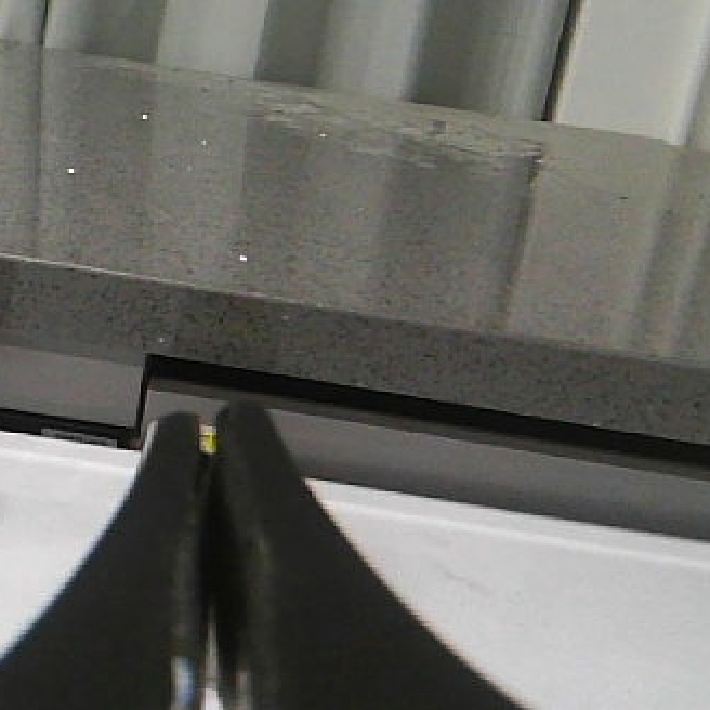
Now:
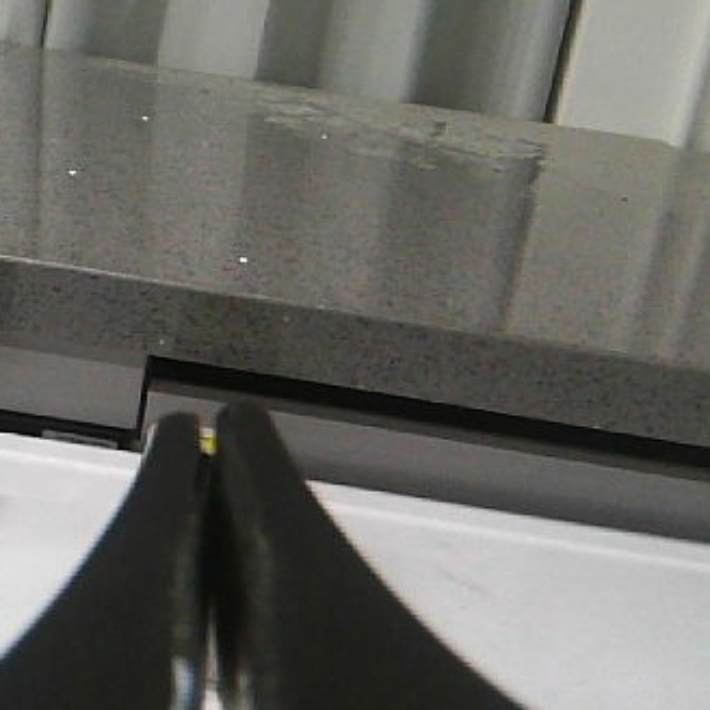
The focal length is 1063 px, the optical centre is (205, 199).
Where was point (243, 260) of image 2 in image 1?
[243, 259]
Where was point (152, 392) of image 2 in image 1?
[152, 391]
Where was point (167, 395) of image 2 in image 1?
[167, 393]
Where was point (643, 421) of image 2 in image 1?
[643, 418]
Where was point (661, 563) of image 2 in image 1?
[660, 561]
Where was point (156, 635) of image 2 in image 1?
on the gripper
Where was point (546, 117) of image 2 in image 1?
[545, 116]
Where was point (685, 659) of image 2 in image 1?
[684, 656]
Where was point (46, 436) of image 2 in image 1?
[45, 434]
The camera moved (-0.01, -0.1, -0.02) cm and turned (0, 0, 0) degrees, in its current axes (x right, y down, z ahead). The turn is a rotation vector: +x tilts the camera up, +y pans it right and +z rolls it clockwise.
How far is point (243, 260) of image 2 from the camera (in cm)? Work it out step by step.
Match in image 1: (243, 259)
Lens distortion: small
With the camera's turn undone = (243, 259) rotated by (0, 0, 0) degrees = (243, 259)
Parallax in y = 259 - 260 = -1 px, too small to triangulate
Depth ≈ 55.6 cm
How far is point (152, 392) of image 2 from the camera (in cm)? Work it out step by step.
Match in image 1: (152, 391)
Lens distortion: small
With the camera's turn undone = (152, 391) rotated by (0, 0, 0) degrees = (152, 391)
Parallax in y = 391 - 392 = -1 px, too small to triangulate
Depth ≈ 53.8 cm
